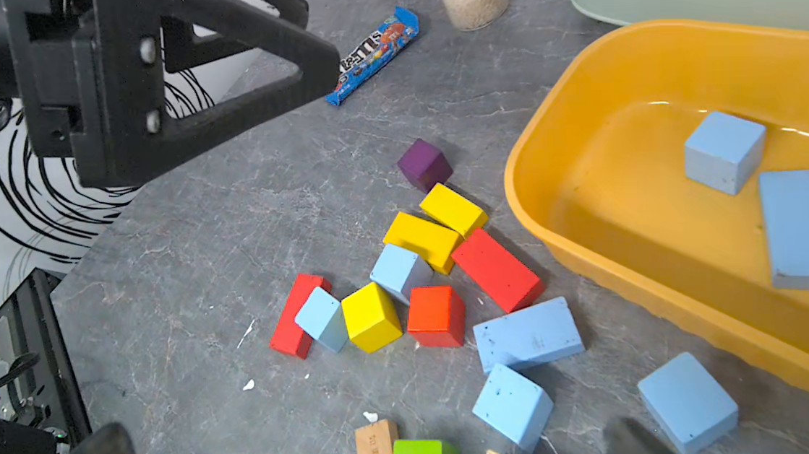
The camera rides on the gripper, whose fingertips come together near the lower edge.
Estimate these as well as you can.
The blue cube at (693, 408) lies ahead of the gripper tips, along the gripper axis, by 3.7 inches.
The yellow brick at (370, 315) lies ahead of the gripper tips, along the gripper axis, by 7.7 inches.
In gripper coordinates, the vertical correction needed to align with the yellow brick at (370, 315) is 5.9 inches down.
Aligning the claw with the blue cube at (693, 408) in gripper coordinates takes 5.9 inches right and 4.2 inches down.
